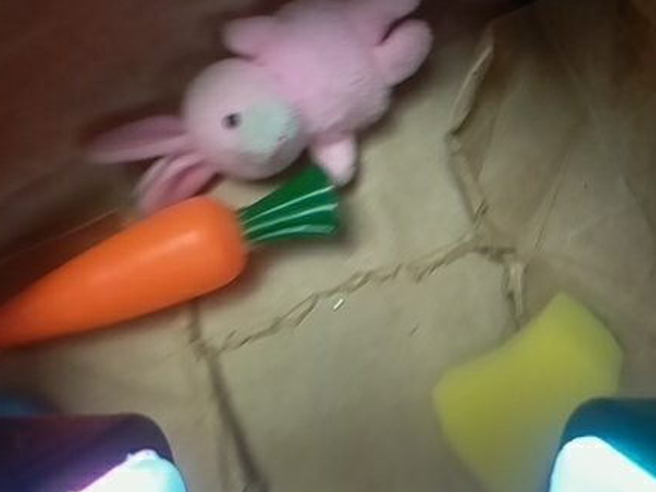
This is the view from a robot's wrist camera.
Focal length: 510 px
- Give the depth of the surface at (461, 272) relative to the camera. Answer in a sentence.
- Its depth is about 16.8 centimeters.
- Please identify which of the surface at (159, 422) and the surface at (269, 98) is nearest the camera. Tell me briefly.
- The surface at (269, 98).
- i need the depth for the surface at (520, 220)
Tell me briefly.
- Somewhere near 16.4 centimeters.
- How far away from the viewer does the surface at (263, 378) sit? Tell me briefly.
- 17.0 centimeters.
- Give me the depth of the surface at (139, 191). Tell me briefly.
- Looks like 16.7 centimeters.
